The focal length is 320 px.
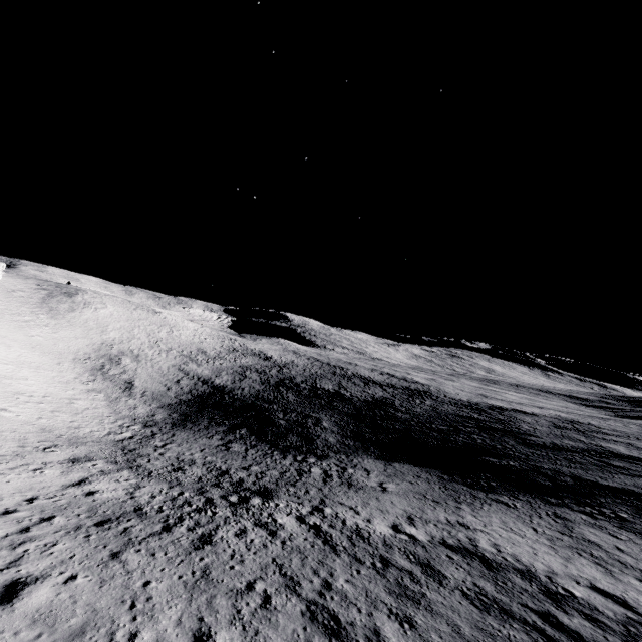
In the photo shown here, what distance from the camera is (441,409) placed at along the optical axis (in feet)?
188

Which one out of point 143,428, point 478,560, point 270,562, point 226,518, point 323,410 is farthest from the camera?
point 323,410

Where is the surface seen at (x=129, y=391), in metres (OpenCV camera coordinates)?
(-30.97, 11.46, 52.03)

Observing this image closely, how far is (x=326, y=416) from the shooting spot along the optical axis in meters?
49.8

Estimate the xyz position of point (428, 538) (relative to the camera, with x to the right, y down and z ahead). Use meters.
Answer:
(5.39, 10.86, 16.05)

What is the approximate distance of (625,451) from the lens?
119 ft

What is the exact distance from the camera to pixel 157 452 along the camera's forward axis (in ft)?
98.9

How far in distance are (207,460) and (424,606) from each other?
76.6 feet

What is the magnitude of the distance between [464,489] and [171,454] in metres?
25.7

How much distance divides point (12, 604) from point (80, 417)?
35273 mm

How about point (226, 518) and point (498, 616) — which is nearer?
point (498, 616)

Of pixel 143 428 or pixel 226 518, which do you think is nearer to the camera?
pixel 226 518

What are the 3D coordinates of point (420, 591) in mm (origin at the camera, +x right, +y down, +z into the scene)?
(3510, 9508, 11289)

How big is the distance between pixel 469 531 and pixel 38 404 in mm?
43470

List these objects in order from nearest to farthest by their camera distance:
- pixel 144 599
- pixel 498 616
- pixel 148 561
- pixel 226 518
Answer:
1. pixel 144 599
2. pixel 498 616
3. pixel 148 561
4. pixel 226 518

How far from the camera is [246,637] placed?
821cm

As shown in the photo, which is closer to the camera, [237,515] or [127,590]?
[127,590]

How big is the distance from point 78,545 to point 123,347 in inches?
2478

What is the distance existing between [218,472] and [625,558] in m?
24.9

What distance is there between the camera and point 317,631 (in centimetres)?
877

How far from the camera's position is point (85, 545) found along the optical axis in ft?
39.0

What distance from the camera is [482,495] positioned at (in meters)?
23.7

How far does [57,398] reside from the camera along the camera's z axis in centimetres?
3975
